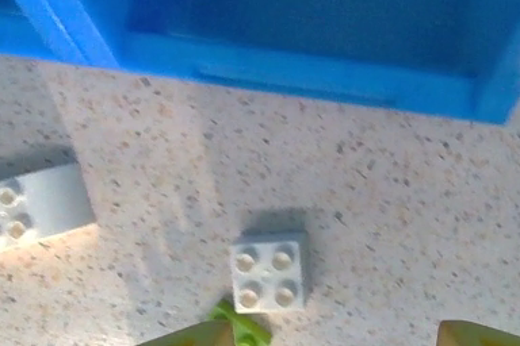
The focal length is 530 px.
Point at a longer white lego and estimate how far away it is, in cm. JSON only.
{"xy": [25, 207], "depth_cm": 24.3}
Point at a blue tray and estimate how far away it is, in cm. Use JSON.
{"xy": [299, 70], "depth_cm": 18.8}
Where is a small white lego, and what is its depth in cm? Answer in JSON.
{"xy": [268, 269], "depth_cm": 23.3}
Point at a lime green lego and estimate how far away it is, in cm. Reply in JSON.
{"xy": [245, 338], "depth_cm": 24.7}
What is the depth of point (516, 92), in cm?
16.5
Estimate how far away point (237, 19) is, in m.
0.242
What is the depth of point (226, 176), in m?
0.252
